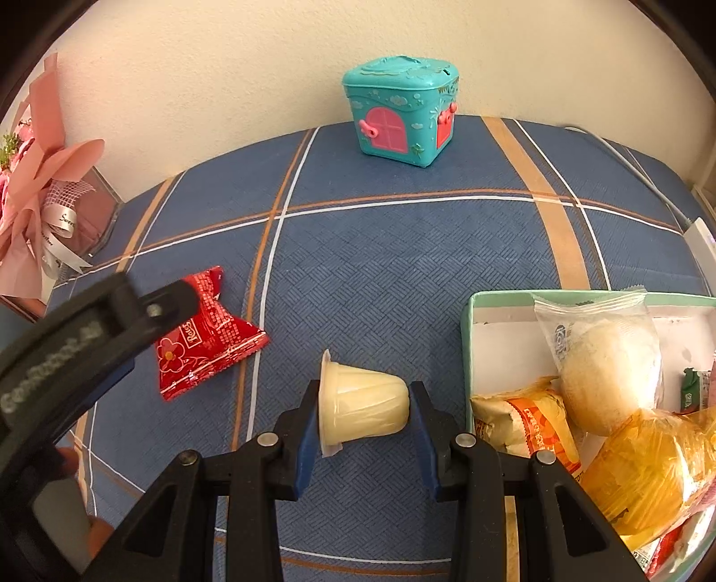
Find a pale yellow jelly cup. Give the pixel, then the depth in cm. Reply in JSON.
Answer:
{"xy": [363, 401], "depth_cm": 10.5}

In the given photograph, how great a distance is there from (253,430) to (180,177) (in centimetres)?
35.6

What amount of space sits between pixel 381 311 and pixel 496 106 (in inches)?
11.25

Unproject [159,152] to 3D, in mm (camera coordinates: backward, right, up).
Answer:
(-259, -289, 231)

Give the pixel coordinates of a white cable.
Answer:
(627, 166)

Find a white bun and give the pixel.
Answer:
(604, 363)

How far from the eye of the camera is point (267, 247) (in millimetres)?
184

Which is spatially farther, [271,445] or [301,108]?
[301,108]

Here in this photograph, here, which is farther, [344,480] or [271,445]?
[344,480]

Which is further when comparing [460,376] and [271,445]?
[460,376]

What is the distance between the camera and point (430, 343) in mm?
139

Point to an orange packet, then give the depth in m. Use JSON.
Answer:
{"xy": [528, 425], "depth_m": 0.078}

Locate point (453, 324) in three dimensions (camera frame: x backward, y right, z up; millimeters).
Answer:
(-141, 49, -5)

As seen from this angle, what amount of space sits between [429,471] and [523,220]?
0.170 metres

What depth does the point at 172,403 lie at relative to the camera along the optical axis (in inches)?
5.92

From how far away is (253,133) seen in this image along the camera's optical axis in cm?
26.4

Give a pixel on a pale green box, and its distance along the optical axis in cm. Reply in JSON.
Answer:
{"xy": [470, 340], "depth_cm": 10.8}

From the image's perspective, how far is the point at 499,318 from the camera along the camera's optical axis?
128 millimetres

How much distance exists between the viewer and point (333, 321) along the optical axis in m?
0.153

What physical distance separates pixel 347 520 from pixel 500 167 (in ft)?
0.883

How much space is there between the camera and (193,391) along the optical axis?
0.498ft

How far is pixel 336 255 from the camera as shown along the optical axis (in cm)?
17.1
